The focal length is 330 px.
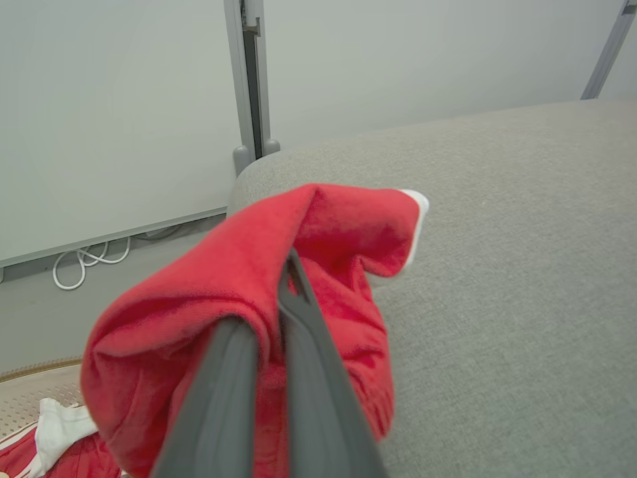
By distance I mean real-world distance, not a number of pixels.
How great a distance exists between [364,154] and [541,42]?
825mm

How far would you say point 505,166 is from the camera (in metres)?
0.412

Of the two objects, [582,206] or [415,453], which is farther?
[582,206]

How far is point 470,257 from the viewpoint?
0.297 m

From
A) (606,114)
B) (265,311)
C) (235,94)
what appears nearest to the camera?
(265,311)

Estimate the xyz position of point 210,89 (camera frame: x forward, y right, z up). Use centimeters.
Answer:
(65.6, -23.0, 31.6)

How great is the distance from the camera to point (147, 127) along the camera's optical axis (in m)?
0.645

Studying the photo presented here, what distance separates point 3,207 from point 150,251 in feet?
1.096

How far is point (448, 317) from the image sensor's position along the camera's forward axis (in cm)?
25.4

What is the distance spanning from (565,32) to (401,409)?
116.8 centimetres

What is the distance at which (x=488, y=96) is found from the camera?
3.183 ft

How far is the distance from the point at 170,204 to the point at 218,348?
802 millimetres

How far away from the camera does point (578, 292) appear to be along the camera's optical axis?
27.2 cm

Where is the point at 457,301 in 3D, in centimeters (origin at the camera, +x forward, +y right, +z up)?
(26.3, 10.6, -4.8)

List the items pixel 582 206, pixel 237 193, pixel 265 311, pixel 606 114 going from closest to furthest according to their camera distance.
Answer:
pixel 265 311
pixel 582 206
pixel 237 193
pixel 606 114

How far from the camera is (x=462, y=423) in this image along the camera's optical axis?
0.675 ft

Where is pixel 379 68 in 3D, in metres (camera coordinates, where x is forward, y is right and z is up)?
(0.786, 0.142, 0.405)

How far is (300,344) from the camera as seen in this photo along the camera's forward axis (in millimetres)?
65

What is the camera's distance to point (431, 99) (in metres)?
0.899

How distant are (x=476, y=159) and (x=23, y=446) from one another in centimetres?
72.0

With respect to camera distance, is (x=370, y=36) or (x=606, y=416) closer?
(x=606, y=416)

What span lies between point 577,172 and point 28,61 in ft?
2.780

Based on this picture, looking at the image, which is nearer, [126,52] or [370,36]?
[126,52]
